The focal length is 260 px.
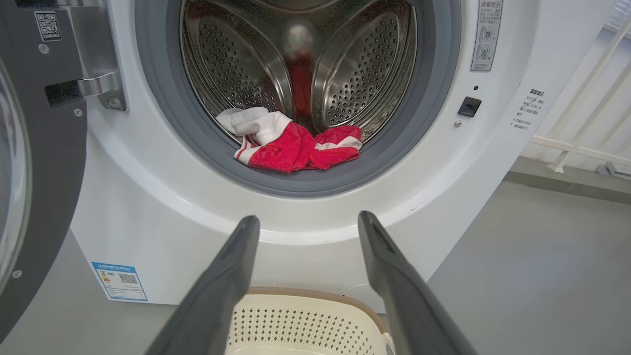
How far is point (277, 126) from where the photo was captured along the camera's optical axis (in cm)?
36.9

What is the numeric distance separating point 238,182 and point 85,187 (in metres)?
0.18

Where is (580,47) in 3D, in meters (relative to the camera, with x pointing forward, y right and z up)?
(0.248, 0.281, 0.138)

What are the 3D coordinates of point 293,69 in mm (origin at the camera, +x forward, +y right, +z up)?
(548, -48, 236)

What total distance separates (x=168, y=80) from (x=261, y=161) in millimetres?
144

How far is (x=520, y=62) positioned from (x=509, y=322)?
62.7 centimetres

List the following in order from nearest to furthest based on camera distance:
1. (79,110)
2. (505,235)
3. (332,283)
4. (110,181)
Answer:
(79,110)
(110,181)
(332,283)
(505,235)

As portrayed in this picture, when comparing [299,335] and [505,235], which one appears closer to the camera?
[299,335]

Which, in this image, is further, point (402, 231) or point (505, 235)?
point (505, 235)

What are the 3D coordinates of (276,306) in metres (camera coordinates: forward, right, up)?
(0.421, -0.064, -0.215)

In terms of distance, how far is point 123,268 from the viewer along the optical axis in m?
0.39

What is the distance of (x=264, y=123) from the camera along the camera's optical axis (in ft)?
1.21

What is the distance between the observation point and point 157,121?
28.3 centimetres

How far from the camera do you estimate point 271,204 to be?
0.36 metres

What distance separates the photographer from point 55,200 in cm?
21.4

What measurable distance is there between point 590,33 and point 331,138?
31.7 centimetres

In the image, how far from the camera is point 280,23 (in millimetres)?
490

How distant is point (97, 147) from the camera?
27.4 cm

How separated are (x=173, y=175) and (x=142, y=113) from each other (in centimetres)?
8.3

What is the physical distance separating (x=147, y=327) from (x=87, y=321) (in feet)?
0.34

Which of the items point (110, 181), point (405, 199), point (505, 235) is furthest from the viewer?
point (505, 235)

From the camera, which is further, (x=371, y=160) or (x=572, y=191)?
(x=572, y=191)

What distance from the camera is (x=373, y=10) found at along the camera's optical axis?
481 mm
